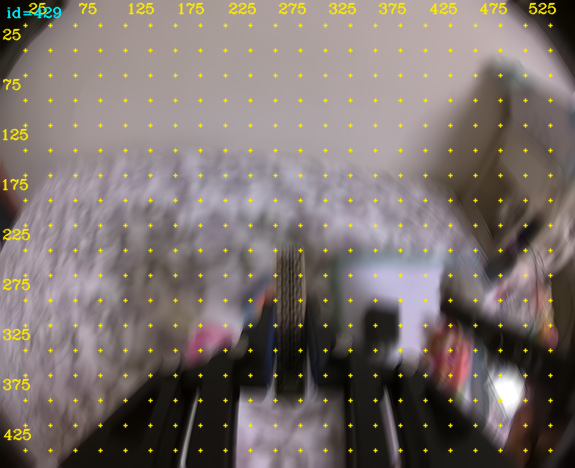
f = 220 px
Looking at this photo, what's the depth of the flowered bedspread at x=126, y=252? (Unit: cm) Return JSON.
{"value_cm": 27.8}
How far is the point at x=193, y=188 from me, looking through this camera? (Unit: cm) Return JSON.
{"value_cm": 37.2}
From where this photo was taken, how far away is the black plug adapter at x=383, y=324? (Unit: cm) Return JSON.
{"value_cm": 22.8}
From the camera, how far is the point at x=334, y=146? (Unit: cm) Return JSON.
{"value_cm": 43.5}
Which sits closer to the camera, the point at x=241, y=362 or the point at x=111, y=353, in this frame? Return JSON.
{"value": "point at x=241, y=362"}
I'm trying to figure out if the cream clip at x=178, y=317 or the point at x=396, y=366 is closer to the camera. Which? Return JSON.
{"value": "point at x=396, y=366"}
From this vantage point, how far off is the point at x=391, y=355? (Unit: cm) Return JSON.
{"value_cm": 23.4}
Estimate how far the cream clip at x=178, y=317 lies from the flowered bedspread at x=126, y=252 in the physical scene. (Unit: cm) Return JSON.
{"value_cm": 14.6}
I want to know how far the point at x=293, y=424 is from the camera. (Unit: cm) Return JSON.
{"value_cm": 18.3}
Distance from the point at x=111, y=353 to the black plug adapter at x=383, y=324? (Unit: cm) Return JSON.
{"value_cm": 34.0}
